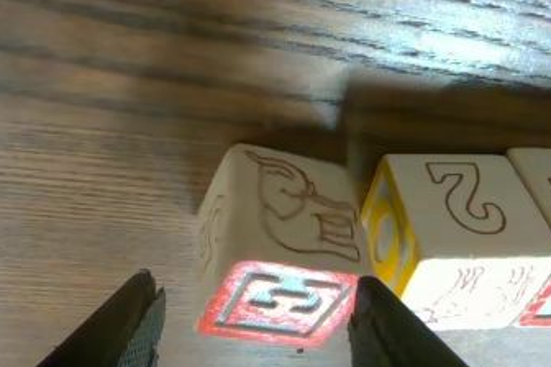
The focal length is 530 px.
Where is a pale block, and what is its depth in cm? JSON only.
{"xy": [284, 262], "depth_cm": 9.6}
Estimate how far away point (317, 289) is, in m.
0.10
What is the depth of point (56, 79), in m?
0.10
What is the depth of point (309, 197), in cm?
11.1
